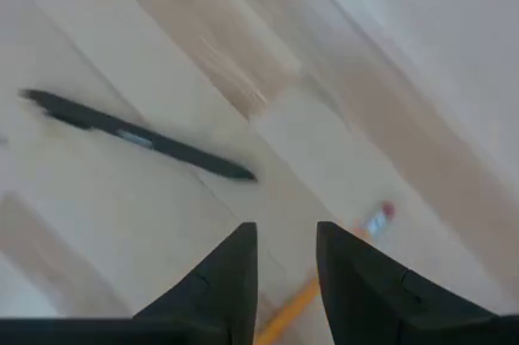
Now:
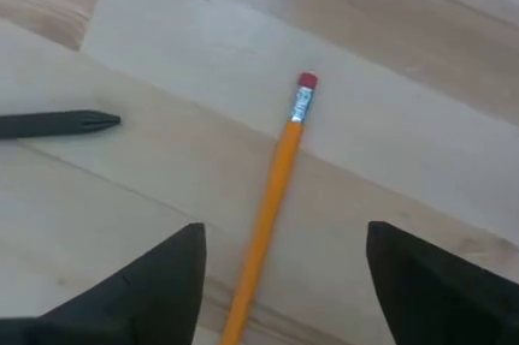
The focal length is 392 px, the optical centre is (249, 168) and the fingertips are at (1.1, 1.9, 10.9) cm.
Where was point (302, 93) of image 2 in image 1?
[380, 215]
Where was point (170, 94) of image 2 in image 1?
[296, 176]
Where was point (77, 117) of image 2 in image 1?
[232, 167]
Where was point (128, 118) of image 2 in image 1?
[261, 179]
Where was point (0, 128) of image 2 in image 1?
[180, 152]
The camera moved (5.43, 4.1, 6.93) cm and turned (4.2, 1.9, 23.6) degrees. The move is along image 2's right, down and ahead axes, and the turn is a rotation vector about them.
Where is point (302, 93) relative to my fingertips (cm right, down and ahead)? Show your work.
Same point in image 1: (380, 215)
Lens distortion: small
Corrected for the turn = (380, 215) rotated by (-4.2, -1.9, -23.6) degrees = (380, 189)
Parallax in y = 189 - 93 = 96 px
Pixels from centre = 189 - 168 = 21 px
Depth = (focal length * move down - pixels from centre * move ahead) / parallax = (392 * 4.1 - 21 * 6.93) / 96 = (1607.2 - 145.53) / 96 = 1461.67 / 96 = 15.2 cm
Right of the camera = (x - centre x) * depth / focal length = (302 - 249) * 15.2 / 392 = 2.1 cm
Down from the camera = (y - centre y) * depth / focal length = (93 - 168) * 15.2 / 392 = -2.9 cm
From the fingertips = (right, down, depth) - fingertips = (2.1, -2.9, 15.2) - (1.1, 1.9, 10.9) = (1.0, -4.8, 4.3) cm
Is that point where the fingertips would close? no
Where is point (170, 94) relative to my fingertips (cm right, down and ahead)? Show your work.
Same point in image 1: (296, 176)
Lens distortion: small
Corrected for the turn = (296, 176) rotated by (-4.2, -1.9, -23.6) degrees = (288, 187)
Parallax in x = 288 - 170 = 118 px
Pixels from centre = 288 - 249 = 39 px
Depth = (focal length * move right - pixels from centre * move ahead) / parallax = (392 * 5.43 - 39 * 6.93) / 118 = (2128.56 - 270.27) / 118 = 1858.29 / 118 = 15.7 cm
Right of the camera = (x - centre x) * depth / focal length = (170 - 249) * 15.7 / 392 = -3.2 cm
Down from the camera = (y - centre y) * depth / focal length = (94 - 168) * 15.7 / 392 = -3.0 cm
From the fingertips = (right, down, depth) - fingertips = (-3.2, -3.0, 15.7) - (1.1, 1.9, 10.9) = (-4.3, -4.9, 4.8) cm
Is that point where the fingertips would close? no
